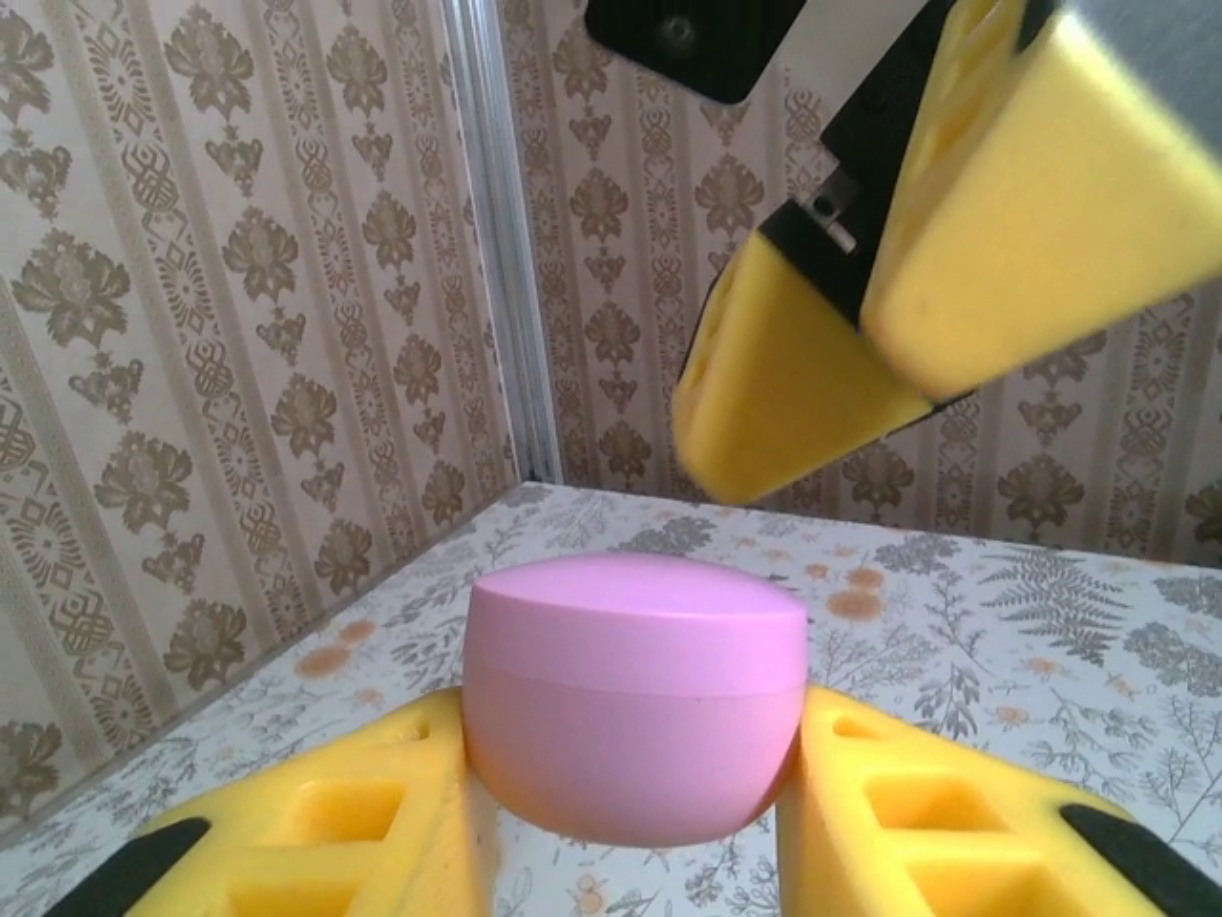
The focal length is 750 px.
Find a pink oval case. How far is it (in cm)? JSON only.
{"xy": [634, 696], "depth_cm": 6.8}
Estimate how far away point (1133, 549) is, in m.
0.641
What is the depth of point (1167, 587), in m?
0.545
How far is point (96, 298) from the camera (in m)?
0.483
